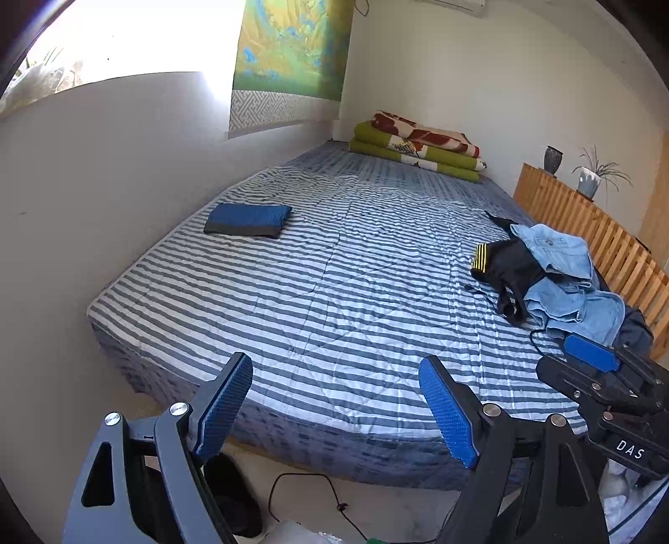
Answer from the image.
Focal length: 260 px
How do point (484,428) and the dark slipper @ (234,494) compare, which is closer to the camera? Point (484,428).
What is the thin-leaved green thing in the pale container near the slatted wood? It is a potted plant.
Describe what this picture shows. A wide-angle view of a bedroom shows a bed with a blue-and-white striped sheet, folded bedding at the far end, a pile of clothes on the right, and black gripper jaws with blue pads in the foreground.
Of the striped bed @ (335,285) and point (533,168), which lies nearer to the camera? The striped bed @ (335,285).
What depth does the camera see point (212,354) at, in cm? 34.7 centimetres.
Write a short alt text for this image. Robot grippers in front of a striped bed with clothes and folded bedding on it.
I'd like the distance from the camera to point (506,191). In cm, please. 170.8 centimetres.
